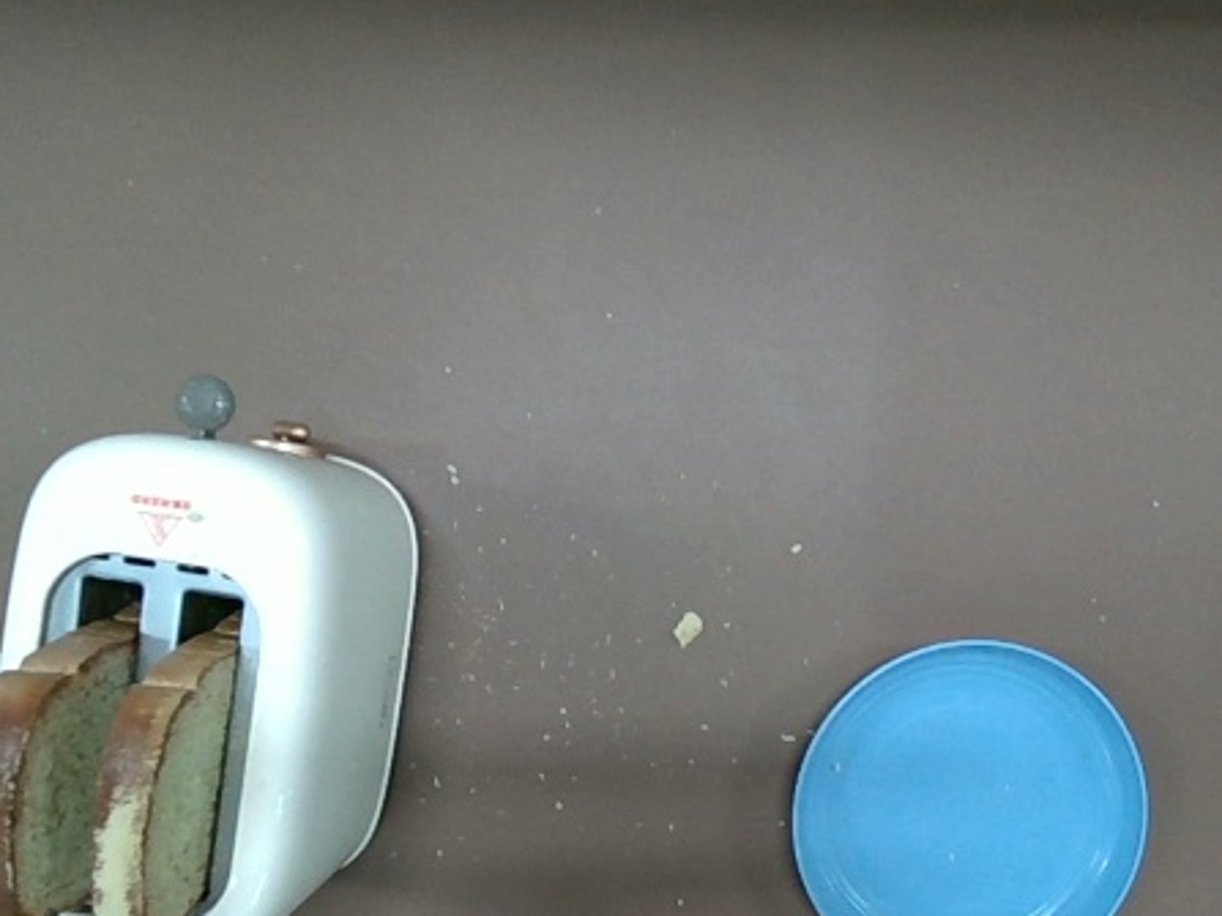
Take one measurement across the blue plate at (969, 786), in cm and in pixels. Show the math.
Actual size: about 19.7 cm
Opposite edges: (793, 818), (1146, 807)
Size in the image = sqrt((1146 - 793)^2 + (818 - 807)^2) = 353 px
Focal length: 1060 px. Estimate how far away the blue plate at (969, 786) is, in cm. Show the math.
Depth = focal length * actual size / size in the image = 1060 * 19.7 / 353 = 59.2 cm
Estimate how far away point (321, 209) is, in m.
0.574
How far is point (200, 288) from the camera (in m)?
0.575
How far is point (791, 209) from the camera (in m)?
0.580
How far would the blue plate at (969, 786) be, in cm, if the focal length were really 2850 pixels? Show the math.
Depth = focal length * actual size / size in the image = 2850 * 19.7 / 353 = 159.1 cm
